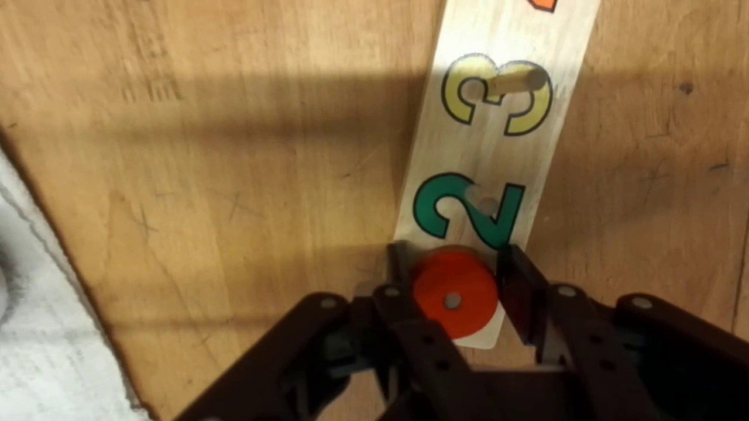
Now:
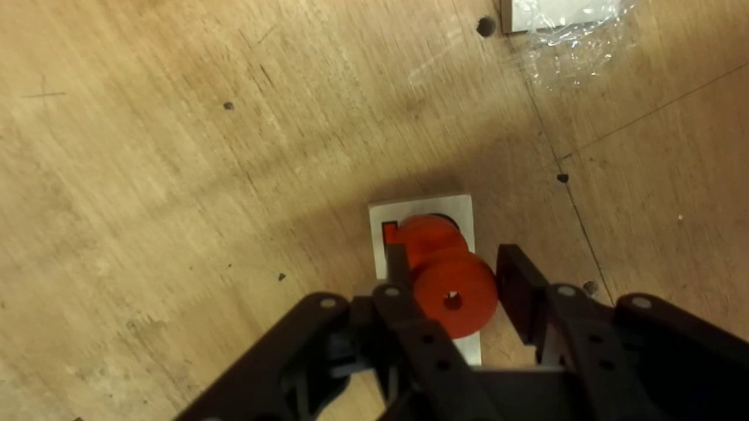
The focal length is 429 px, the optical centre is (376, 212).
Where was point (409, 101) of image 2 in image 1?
out of view
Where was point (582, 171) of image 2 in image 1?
out of view
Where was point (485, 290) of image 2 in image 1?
moved
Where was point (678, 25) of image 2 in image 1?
out of view
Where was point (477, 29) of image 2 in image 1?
out of view
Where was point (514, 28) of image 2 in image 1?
out of view
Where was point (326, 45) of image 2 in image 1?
out of view
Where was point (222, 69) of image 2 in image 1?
out of view
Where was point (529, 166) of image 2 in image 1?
out of view
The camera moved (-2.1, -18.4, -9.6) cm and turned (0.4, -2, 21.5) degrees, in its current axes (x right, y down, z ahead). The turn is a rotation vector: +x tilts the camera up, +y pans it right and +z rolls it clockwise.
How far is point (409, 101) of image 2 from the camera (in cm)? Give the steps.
Same point in image 1: out of view, so can't triangulate
Estimated depth: about 21.8 cm
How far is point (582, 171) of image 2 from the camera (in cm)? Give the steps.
Same point in image 1: out of view, so can't triangulate
Estimated depth: about 23.5 cm
